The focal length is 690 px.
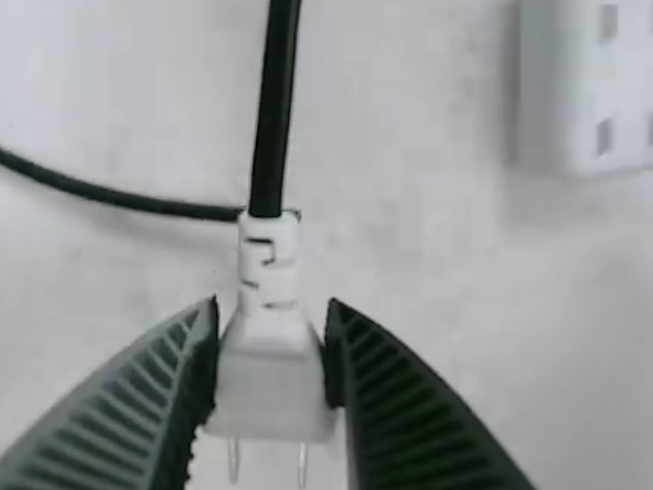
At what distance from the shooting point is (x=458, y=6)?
0.165m

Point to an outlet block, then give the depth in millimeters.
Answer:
(595, 64), 151 millimeters

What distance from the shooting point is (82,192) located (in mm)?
173

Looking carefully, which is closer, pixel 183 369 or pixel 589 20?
pixel 183 369

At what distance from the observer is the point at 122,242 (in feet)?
0.597

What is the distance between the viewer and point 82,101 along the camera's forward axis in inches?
6.62

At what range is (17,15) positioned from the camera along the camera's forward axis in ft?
0.520

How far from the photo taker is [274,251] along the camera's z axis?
0.121 m

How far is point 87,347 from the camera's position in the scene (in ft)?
0.625

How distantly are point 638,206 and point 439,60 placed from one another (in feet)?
0.199

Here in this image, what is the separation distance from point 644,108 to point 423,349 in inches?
3.22

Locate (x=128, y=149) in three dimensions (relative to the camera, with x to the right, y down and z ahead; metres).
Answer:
(-0.051, -0.024, 0.173)

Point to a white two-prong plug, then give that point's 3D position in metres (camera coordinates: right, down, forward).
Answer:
(268,384), at (-0.010, 0.024, 0.122)

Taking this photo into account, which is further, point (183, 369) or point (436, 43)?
point (436, 43)

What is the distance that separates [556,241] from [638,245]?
0.019m

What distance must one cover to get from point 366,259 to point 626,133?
6.8cm

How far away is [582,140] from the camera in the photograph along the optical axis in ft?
0.509

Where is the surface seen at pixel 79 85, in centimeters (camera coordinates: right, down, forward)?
(-6.2, -4.0, 16.7)
